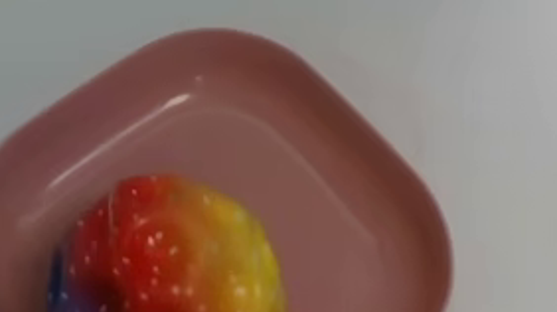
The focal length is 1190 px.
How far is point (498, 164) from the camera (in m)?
0.400
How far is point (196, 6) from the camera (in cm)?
44.5
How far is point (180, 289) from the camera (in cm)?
31.7
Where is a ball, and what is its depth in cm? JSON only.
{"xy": [164, 303], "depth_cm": 31.7}
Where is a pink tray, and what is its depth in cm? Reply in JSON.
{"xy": [222, 107], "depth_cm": 41.4}
